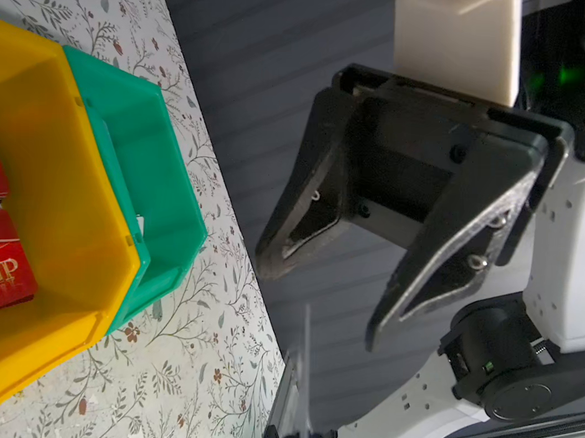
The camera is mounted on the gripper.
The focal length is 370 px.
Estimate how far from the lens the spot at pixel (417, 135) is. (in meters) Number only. 0.152
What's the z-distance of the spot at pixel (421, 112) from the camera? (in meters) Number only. 0.146
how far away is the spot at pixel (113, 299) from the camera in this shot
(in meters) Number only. 0.252
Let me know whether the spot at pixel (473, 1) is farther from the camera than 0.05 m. yes
